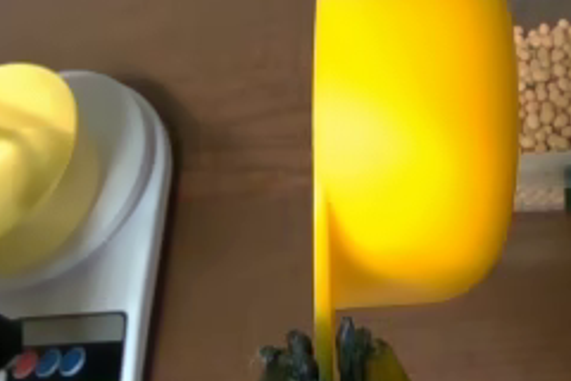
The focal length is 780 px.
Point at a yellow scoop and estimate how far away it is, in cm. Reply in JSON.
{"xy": [415, 72], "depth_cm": 9.9}
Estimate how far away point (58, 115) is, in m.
0.413
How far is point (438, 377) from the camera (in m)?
0.351
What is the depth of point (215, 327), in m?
0.398
